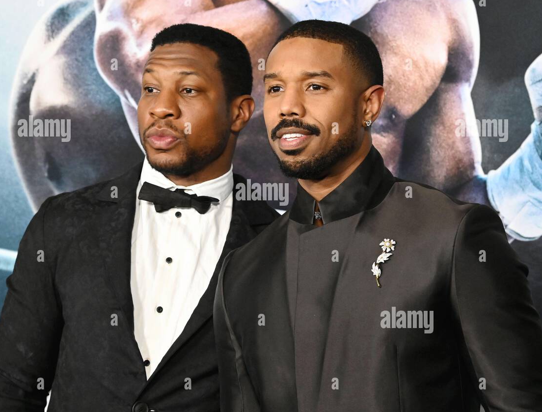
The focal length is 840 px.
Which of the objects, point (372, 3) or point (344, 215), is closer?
point (344, 215)

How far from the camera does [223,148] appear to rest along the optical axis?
110 inches

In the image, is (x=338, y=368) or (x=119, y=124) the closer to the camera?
(x=338, y=368)

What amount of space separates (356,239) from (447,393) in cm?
48

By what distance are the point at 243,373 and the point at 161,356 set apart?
297mm

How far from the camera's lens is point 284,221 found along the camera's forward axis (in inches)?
102

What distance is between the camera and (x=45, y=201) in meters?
2.82

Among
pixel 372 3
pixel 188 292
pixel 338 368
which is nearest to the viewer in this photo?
pixel 338 368

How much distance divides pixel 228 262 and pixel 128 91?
61.4 inches

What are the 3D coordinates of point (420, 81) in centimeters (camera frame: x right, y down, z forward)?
(68, -56, 382)

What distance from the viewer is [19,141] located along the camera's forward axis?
386 cm

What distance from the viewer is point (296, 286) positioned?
2407mm

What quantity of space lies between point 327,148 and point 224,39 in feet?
2.48

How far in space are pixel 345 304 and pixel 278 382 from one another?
29 cm

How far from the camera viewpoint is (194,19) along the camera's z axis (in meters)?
3.86

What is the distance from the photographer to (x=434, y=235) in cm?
223

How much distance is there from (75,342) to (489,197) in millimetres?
2042

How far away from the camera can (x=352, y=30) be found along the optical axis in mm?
2501

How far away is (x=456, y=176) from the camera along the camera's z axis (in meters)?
3.80

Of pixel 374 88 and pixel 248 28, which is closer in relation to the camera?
pixel 374 88

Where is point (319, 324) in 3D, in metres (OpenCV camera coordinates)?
(0.13, 0.33, 2.31)

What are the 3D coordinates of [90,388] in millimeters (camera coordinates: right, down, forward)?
(-548, 553, 2537)

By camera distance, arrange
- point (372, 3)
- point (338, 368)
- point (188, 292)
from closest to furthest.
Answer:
point (338, 368)
point (188, 292)
point (372, 3)
